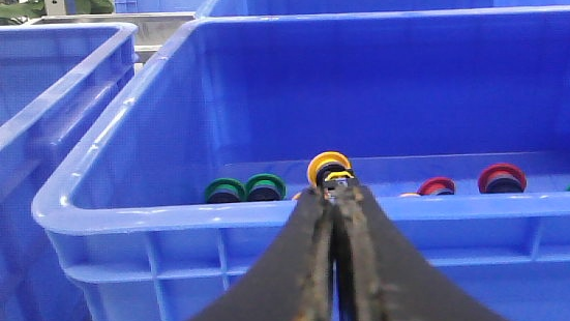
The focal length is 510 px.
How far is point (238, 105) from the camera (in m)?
0.523
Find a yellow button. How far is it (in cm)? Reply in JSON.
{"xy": [329, 166], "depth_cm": 43.3}
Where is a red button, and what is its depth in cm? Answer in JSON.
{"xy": [502, 179], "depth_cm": 41.4}
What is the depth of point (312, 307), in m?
0.069
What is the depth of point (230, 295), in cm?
7.2
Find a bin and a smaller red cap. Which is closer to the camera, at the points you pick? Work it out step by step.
Bin: at (136, 214), depth ≈ 20.9 cm
Smaller red cap: at (438, 185), depth ≈ 45.8 cm
Compare the depths: 20.9 < 45.8
Answer: bin
